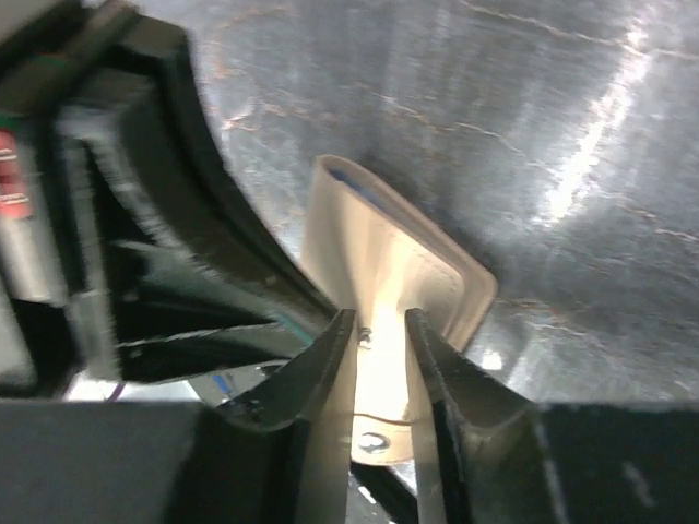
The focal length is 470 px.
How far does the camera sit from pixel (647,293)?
4.3 inches
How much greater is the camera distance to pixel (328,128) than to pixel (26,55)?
3.2 inches
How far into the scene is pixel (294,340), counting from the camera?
6.6 inches
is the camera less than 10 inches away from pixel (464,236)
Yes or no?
yes
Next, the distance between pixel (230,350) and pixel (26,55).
4.0 inches
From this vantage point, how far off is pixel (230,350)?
6.6 inches
